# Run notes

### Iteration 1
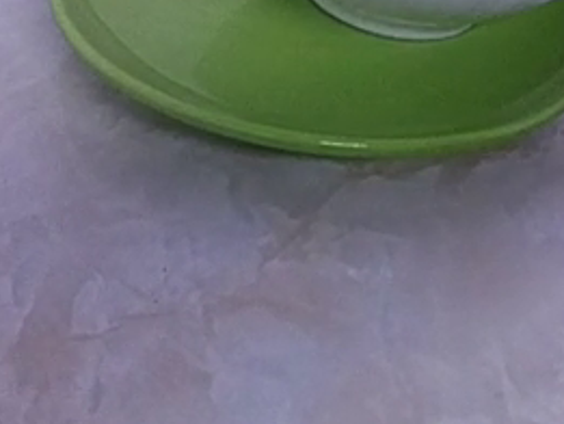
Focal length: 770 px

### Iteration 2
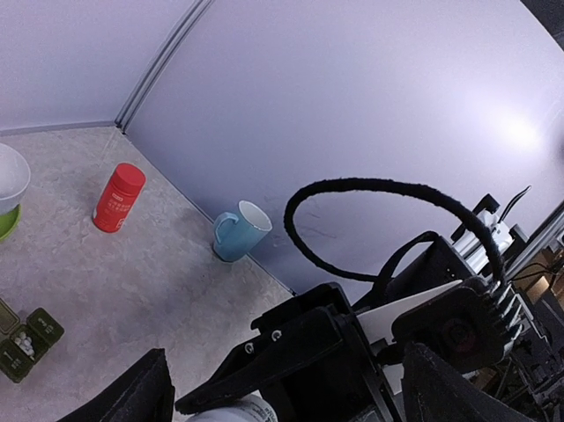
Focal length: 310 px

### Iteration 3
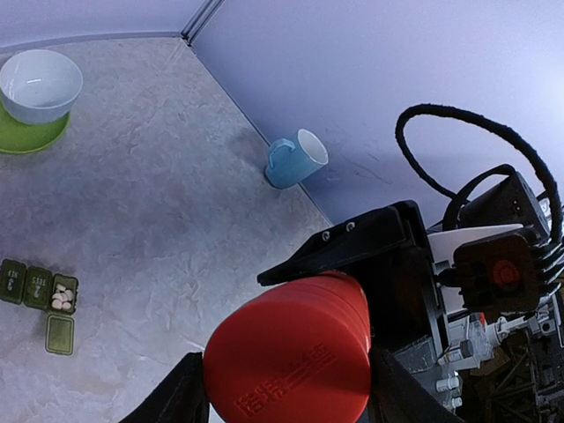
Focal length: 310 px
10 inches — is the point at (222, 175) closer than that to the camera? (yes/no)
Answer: No.
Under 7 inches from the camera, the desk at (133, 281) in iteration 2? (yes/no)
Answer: No.
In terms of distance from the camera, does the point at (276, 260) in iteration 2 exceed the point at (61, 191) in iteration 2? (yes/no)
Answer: Yes.
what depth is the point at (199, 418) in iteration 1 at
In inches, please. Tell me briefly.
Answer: Roughly 5.1 inches from the viewpoint.
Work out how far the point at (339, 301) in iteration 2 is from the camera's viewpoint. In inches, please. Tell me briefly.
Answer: 6.4 inches, roughly.
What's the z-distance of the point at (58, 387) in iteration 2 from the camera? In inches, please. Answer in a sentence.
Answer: It's 9.0 inches away.
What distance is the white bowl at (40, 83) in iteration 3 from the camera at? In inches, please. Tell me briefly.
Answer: 12.2 inches or so.
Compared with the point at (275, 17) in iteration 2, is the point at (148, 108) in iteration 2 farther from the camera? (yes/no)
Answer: Yes.
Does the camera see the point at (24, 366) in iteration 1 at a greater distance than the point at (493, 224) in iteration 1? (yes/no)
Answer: No.
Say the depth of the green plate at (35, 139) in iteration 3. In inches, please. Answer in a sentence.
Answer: The depth is 12.2 inches.
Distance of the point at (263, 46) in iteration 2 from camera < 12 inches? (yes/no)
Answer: No.
